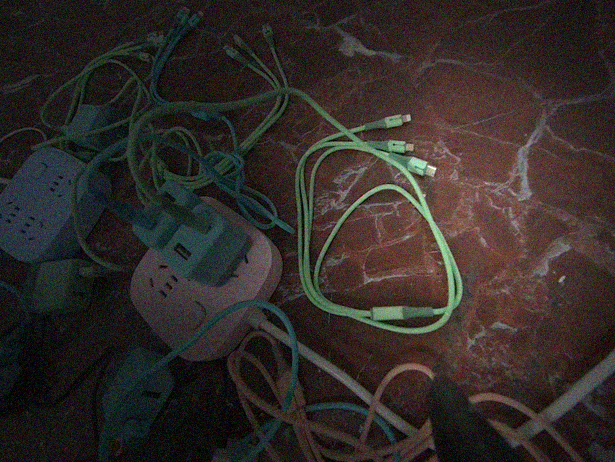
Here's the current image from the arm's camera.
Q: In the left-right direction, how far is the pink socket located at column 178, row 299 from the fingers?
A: 10.0 cm left
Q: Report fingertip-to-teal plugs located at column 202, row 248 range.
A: 11.4 cm
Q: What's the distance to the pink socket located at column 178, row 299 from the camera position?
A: 22.3 cm
